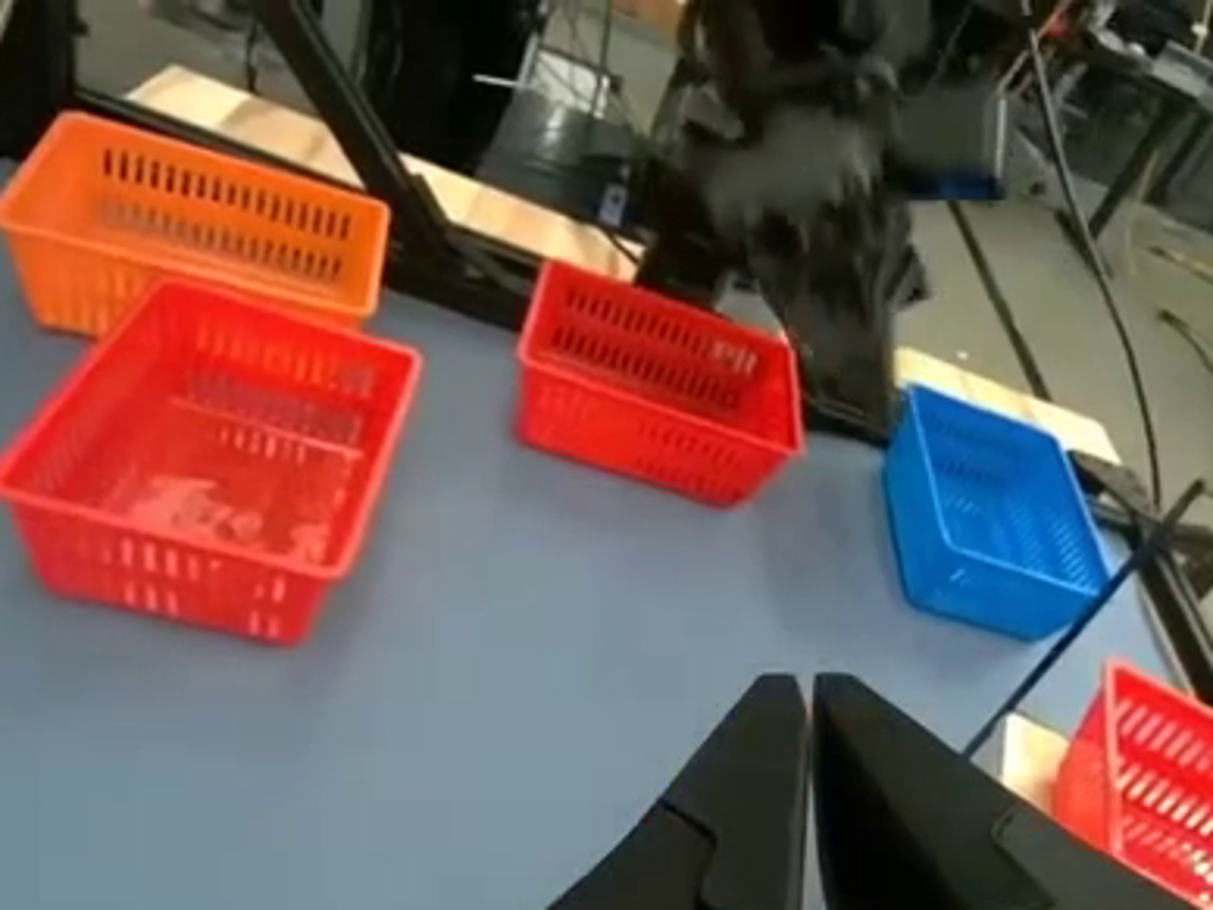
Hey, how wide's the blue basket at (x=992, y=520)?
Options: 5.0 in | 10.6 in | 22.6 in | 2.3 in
5.0 in
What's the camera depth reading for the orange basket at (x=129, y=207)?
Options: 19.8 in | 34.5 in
19.8 in
